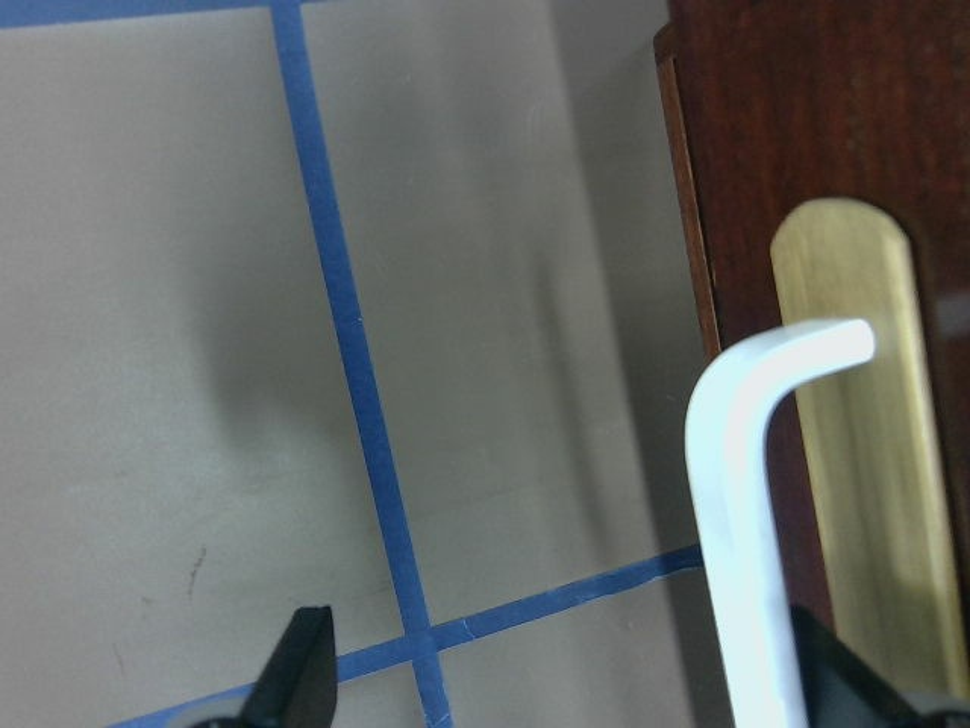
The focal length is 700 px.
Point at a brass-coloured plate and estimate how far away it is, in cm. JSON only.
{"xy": [840, 251], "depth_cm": 14.5}
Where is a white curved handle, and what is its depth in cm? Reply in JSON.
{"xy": [746, 382], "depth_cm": 13.4}
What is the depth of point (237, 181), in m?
0.242
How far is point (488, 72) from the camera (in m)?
0.264
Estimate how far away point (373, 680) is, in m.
0.266
